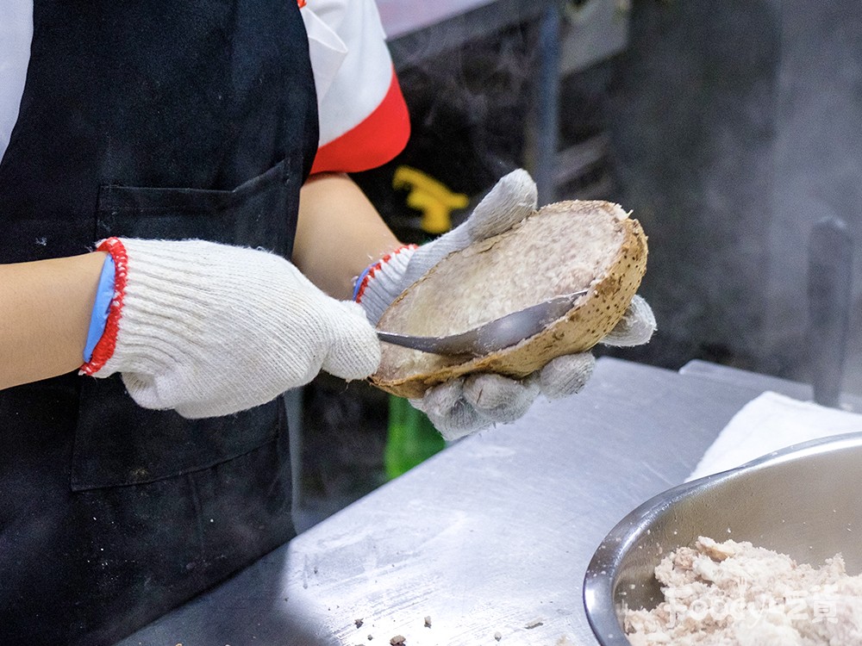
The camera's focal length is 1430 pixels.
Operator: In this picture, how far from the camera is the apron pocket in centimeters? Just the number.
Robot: 96.8
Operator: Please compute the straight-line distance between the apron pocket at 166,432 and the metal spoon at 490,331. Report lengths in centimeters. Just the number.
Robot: 23.5
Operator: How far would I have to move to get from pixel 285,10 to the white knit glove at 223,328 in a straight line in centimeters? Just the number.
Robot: 26.0
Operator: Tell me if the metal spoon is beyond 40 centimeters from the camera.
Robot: yep
